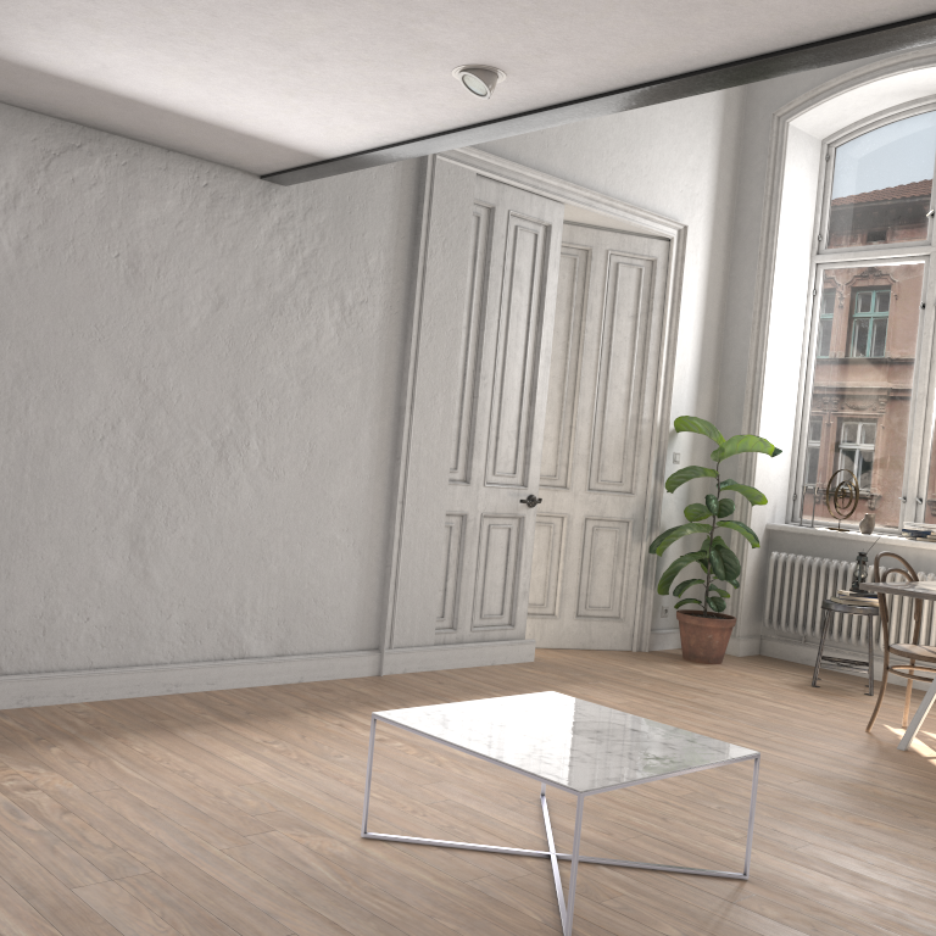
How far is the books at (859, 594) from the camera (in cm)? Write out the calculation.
Endpoints: (835, 593), (877, 597)
Actual span ≈ 26.2 cm
Span in the image = √((877 - 835)² + (597 - 593)²) = 42 px
Focal length ≈ 1080 px
Depth = focal length · actual span / span in the image = 1080 · 26.2 / 42 = 673.7 cm
